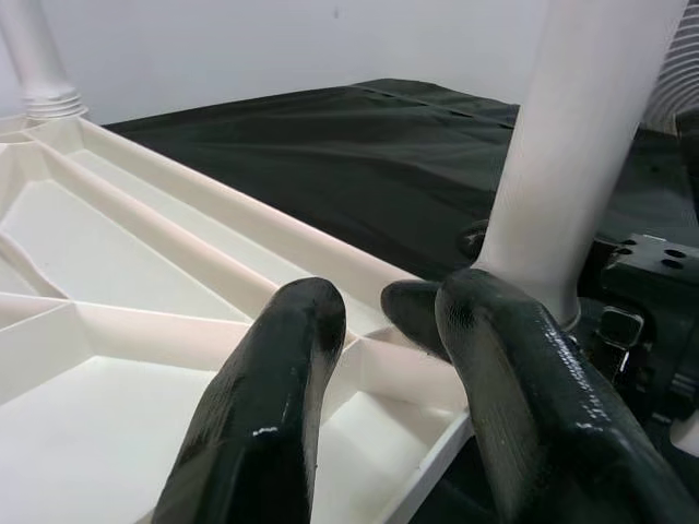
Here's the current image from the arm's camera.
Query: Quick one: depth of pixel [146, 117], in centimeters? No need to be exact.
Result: approx. 51 centimeters
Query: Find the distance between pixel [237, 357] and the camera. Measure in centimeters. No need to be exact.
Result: approx. 7 centimeters
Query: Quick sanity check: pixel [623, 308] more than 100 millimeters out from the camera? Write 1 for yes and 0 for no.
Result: 1
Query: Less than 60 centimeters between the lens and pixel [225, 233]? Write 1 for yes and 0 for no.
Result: 1
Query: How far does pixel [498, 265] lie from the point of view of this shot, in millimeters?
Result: approx. 170 millimeters
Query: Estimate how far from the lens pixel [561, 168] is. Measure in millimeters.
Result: approx. 147 millimeters
